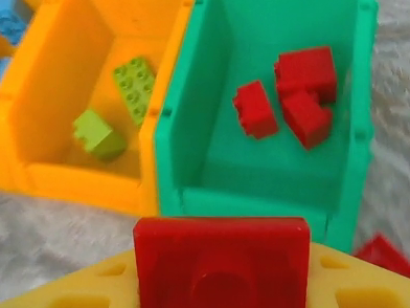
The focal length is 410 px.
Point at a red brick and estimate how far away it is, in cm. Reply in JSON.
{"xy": [223, 275], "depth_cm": 6.3}
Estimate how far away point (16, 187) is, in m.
0.304
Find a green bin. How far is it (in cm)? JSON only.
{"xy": [206, 125], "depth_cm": 30.8}
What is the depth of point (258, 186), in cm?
29.6
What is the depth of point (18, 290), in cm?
30.3
